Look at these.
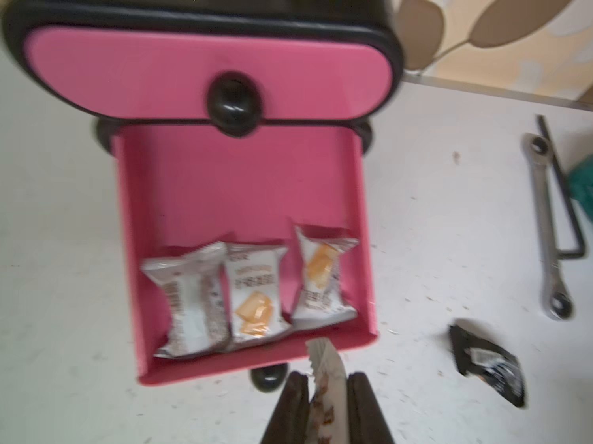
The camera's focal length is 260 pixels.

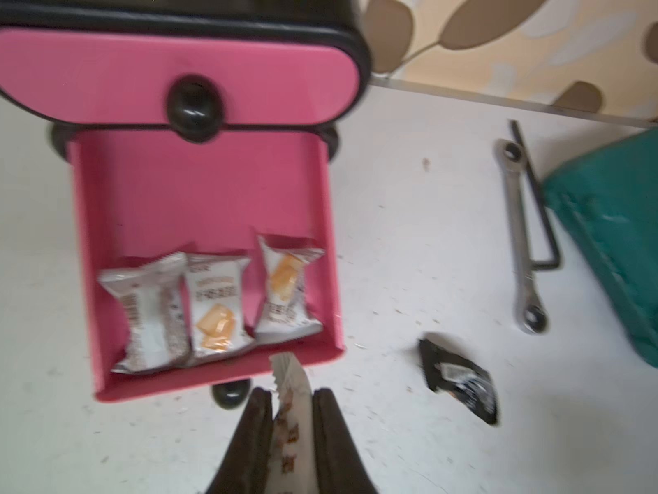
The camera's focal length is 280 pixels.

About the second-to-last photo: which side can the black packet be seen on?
right
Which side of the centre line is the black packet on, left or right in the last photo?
right
